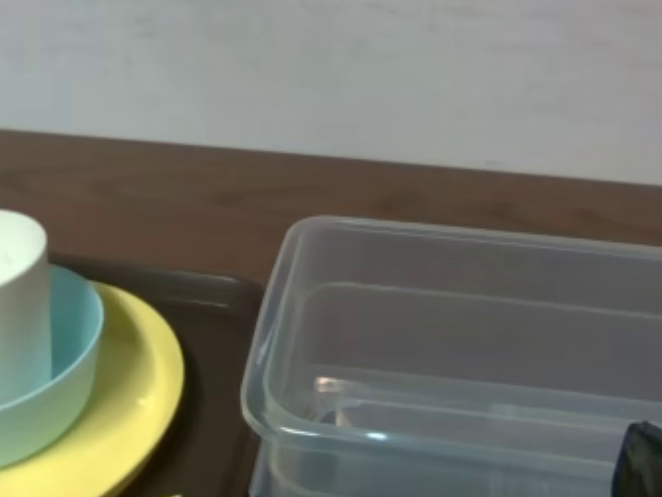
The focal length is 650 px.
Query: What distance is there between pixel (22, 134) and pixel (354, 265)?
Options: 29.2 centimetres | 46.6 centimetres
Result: 46.6 centimetres
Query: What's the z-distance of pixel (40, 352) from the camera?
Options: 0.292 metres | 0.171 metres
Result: 0.292 metres
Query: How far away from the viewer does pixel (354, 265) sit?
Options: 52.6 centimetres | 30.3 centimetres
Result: 30.3 centimetres
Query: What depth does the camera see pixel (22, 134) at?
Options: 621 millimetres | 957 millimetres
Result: 621 millimetres
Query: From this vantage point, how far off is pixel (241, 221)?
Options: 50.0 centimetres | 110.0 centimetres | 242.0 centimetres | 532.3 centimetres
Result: 50.0 centimetres
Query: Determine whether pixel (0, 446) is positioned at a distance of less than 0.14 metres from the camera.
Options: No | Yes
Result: No
